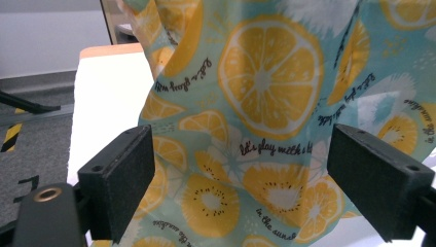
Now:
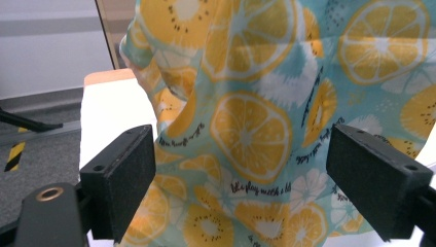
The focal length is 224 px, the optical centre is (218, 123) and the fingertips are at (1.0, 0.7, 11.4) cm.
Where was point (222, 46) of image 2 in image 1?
out of view
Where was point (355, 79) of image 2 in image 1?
[395, 22]
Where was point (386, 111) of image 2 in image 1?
[425, 69]
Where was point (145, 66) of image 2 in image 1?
[142, 8]
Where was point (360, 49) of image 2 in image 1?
out of view
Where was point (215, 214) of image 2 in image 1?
[219, 186]
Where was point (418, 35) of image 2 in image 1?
out of view
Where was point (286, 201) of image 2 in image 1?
[307, 164]
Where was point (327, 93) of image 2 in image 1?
[358, 41]
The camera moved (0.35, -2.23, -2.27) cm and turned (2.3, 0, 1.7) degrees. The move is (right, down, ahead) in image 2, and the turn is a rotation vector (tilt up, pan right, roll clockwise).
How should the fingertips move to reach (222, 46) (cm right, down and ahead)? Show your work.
Same point in image 1: out of view, so can't triangulate
Depth by eye ≈ 10.2 cm
Right of the camera = (x − centre x) × depth ÷ focal length = (222 − 218) × 10.2 ÷ 224 = 0.2 cm
Down from the camera = (y − centre y) × depth ÷ focal length = (46 − 123) × 10.2 ÷ 224 = -3.5 cm
Offset = (right, down, depth) − fingertips = (0.2, -3.5, 10.2) − (1.0, 0.7, 11.4) = (-0.8, -4.2, -1.2) cm
Between the fingers? no
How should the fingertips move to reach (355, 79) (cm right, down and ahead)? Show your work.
Same point in image 1: (395, 22)
Lens distortion: small
With the camera's turn undone = (395, 22) rotated by (-2.3, 0, -1.7) degrees = (389, 28)
Shift in y = 28 − 79 = -51 px
Pixels from centre = 28 − 123 = -95 px
Depth = (focal length × move down − pixels from centre × move ahead) ÷ shift = (224 × (-2.23) − (-95) × (-2.27)) ÷ (-51) = (-499.52 − 215.65) ÷ (-51) = -715.17 ÷ (-51) = 14.0 cm
Right of the camera = (x − centre x) × depth ÷ focal length = (355 − 218) × 14.0 ÷ 224 = 8.6 cm
Down from the camera = (y − centre y) × depth ÷ focal length = (79 − 123) × 14.0 ÷ 224 = -2.8 cm
Offset = (right, down, depth) − fingertips = (8.6, -2.8, 14.0) − (1.0, 0.7, 11.4) = (7.6, -3.5, 2.6) cm
Between the fingers? no
